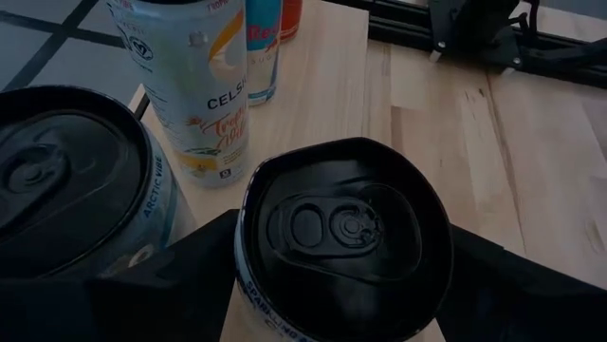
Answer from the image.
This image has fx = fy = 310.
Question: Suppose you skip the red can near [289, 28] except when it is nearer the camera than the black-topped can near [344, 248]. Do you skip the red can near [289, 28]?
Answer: Yes.

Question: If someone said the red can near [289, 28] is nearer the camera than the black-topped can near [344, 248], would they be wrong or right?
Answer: Wrong.

